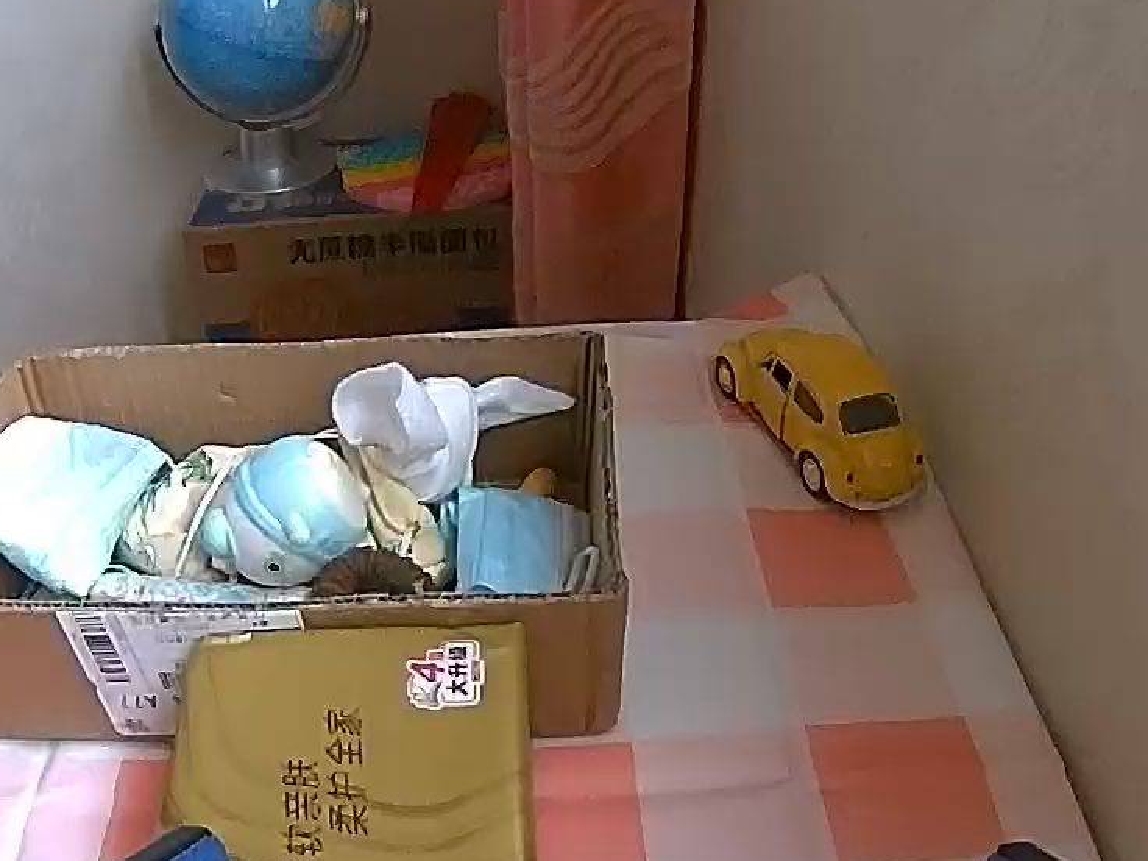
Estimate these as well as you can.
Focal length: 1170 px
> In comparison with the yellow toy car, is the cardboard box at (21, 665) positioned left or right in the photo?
left
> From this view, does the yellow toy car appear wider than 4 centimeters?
yes
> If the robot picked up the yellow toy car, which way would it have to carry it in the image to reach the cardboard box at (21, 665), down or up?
down
